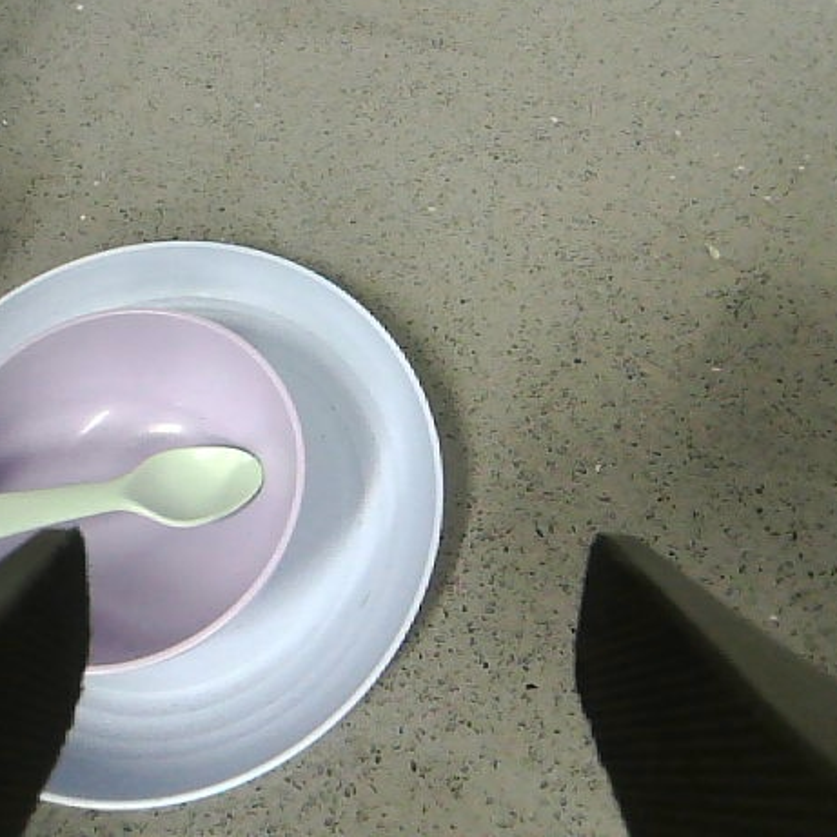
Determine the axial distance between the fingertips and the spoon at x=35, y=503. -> Approx. 18.0 cm
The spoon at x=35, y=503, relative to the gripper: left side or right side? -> Left
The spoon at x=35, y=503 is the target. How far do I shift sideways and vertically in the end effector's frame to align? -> Left 10.6 cm; down 8.7 cm
